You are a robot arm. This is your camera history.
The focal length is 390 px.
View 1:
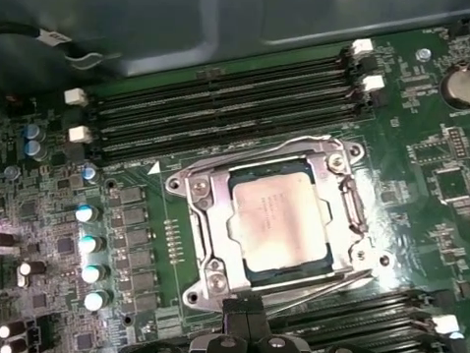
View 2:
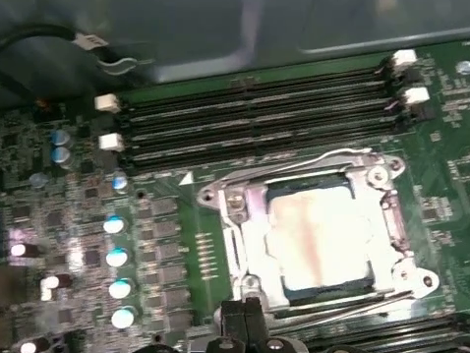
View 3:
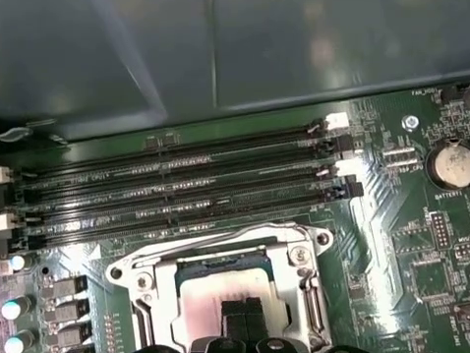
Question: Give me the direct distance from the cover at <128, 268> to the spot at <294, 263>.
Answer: about 7.3 cm

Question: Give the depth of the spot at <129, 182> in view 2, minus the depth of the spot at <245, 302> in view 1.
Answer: 3.8 cm

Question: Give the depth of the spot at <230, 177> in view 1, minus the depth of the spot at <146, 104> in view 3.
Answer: 3.6 cm

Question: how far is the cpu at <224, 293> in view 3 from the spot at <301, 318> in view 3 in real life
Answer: about 3.5 cm

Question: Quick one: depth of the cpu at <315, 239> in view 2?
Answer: about 18.0 cm

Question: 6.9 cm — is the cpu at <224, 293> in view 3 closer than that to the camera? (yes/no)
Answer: no

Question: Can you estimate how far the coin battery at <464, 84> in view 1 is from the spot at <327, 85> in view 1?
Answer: about 7.3 cm

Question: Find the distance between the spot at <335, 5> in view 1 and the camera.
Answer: about 18.6 cm

